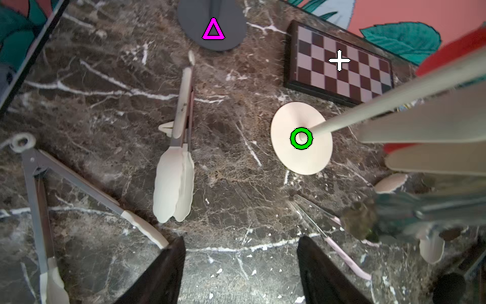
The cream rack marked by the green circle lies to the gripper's right.
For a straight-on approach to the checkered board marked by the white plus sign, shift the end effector 224 mm right and 79 mm up.
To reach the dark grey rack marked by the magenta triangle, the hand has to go left.
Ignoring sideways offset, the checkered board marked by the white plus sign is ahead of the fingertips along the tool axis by 356 mm.
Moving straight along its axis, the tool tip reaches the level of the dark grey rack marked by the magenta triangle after 337 mm.
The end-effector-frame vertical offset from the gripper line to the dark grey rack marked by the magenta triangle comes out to 132 mm up.
